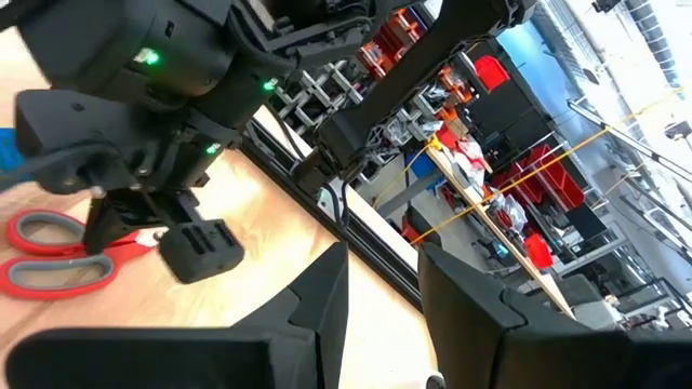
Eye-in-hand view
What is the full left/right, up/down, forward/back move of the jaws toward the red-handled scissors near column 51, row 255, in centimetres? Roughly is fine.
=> left: 23, down: 8, forward: 13
